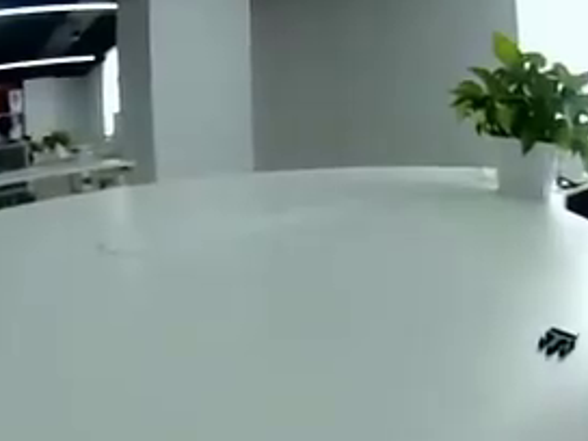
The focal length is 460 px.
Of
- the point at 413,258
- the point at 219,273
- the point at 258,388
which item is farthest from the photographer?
the point at 413,258

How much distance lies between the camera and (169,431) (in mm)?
173

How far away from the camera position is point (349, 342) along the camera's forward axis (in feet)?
0.856

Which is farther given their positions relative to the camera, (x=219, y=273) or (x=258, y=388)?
(x=219, y=273)

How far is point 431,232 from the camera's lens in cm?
55.2

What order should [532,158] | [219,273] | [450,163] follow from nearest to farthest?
1. [219,273]
2. [532,158]
3. [450,163]

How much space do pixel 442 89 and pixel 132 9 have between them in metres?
2.412

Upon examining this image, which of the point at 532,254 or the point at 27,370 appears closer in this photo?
the point at 27,370

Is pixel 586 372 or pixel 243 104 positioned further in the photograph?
pixel 243 104

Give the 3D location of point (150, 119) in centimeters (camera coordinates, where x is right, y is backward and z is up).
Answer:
(-106.1, -330.7, 79.2)

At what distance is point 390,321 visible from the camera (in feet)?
0.957

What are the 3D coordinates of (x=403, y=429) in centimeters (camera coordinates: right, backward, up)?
(4.9, -17.9, -8.7)

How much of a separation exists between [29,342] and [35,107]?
5836mm

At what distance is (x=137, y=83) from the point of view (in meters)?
3.397

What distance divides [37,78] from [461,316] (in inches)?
235.99

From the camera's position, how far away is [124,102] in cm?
362.2

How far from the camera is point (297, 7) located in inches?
146.36

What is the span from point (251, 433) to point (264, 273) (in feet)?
0.701

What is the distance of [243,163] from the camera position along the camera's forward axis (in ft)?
12.599

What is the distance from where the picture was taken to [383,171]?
1296 mm

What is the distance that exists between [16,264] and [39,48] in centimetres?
567.2

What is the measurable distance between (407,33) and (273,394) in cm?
311.2

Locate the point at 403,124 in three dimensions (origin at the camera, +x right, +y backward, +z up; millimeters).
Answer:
(747, -3049, 675)
